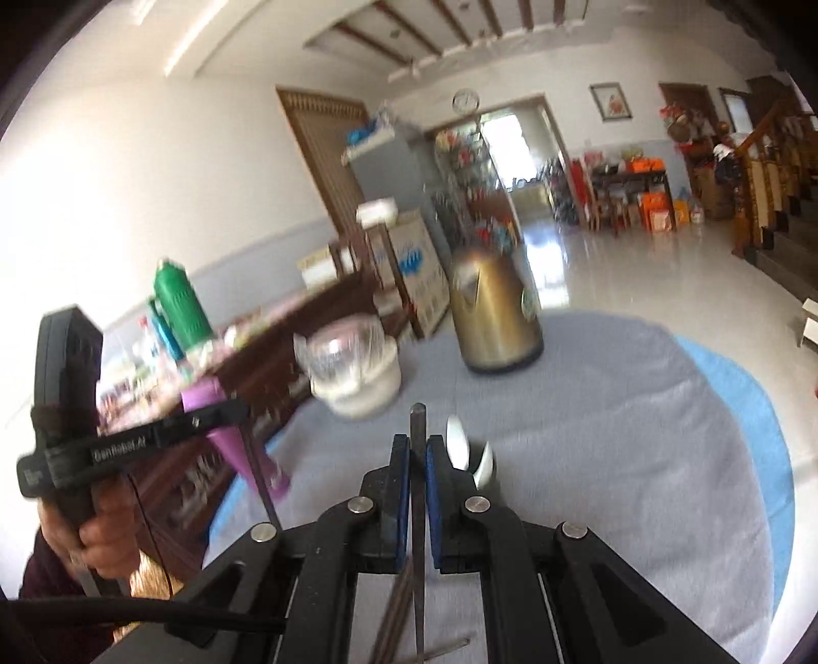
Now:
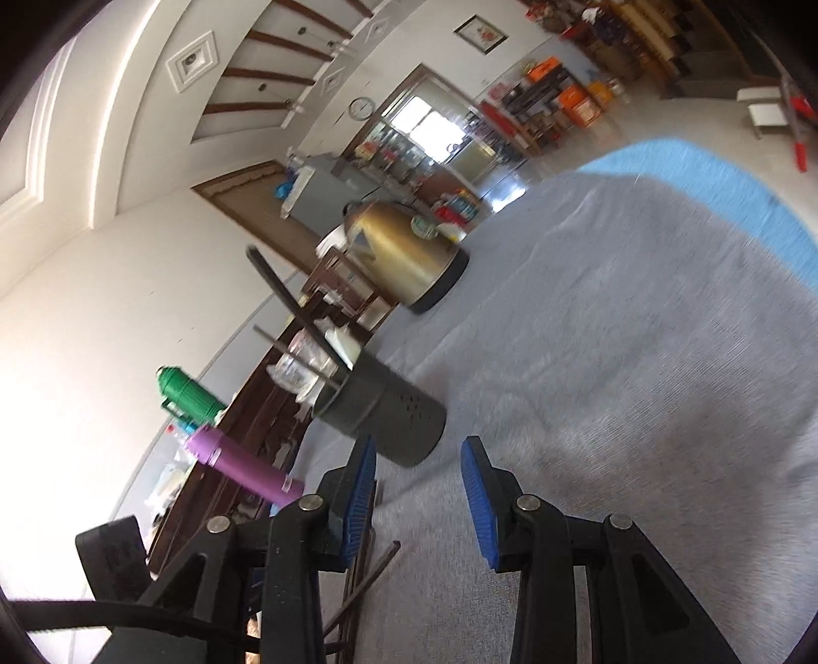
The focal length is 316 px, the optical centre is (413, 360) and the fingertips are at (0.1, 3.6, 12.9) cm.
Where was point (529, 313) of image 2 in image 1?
[606, 470]
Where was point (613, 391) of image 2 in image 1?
[652, 578]
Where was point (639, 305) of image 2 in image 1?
[687, 522]
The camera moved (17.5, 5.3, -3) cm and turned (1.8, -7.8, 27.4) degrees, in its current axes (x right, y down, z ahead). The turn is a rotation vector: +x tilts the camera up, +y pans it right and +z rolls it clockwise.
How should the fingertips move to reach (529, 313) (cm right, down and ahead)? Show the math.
In image 1: (606, 470)
Lens distortion: too large to triangulate
Estimated depth: about 27.6 cm
Right of the camera: about 10.7 cm
Down from the camera: about -4.3 cm
Offset = (right, down, depth) - fingertips = (10.7, -4.3, 27.6) - (0.1, 3.6, 12.9) = (10.6, -7.9, 14.7) cm
Would the fingertips close on that exact spot? no
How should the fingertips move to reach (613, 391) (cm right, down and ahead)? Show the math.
In image 1: (652, 578)
Lens distortion: too large to triangulate
Estimated depth: about 15.3 cm
Right of the camera: about 11.4 cm
Down from the camera: about 1.8 cm
Offset = (right, down, depth) - fingertips = (11.4, 1.8, 15.3) - (0.1, 3.6, 12.9) = (11.3, -1.8, 2.4) cm
Would the fingertips close on that exact spot? no
